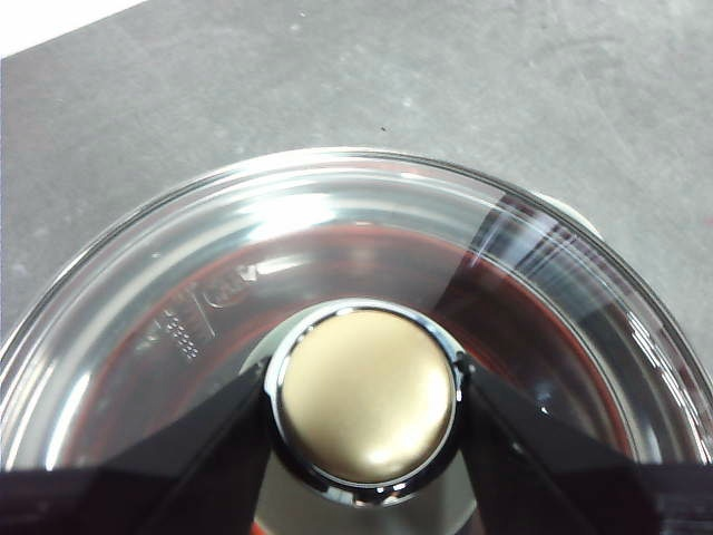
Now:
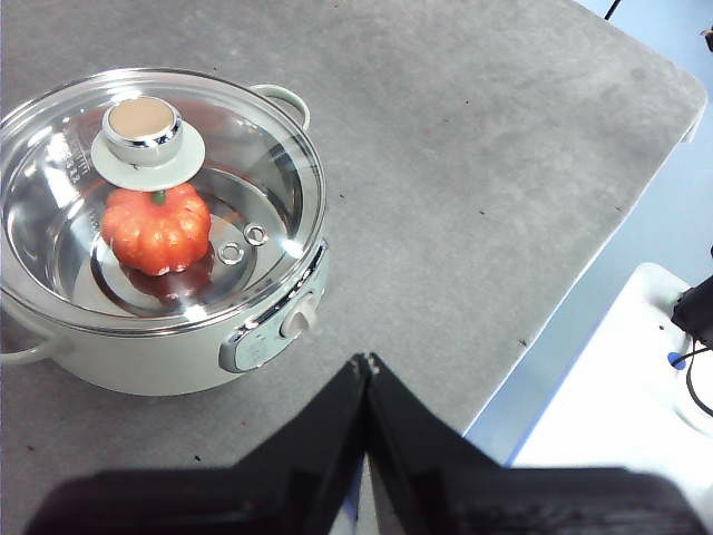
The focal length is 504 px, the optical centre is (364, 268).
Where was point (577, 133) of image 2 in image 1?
out of view
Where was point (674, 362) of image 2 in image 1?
out of view
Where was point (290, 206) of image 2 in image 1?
hidden
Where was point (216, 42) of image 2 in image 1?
[384, 89]
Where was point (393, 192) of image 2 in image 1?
hidden
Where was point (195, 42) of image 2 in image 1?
[356, 91]
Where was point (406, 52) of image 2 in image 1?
[655, 92]
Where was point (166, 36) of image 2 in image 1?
[318, 83]
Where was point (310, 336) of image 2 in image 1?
out of view
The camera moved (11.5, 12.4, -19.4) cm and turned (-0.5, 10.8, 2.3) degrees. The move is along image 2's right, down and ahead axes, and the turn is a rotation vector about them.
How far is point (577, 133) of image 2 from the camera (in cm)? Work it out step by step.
Same point in image 1: out of view, so can't triangulate
Estimated depth ≈ 68.6 cm
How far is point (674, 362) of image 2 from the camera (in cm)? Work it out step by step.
Same point in image 1: out of view, so can't triangulate
Estimated depth ≈ 56.1 cm
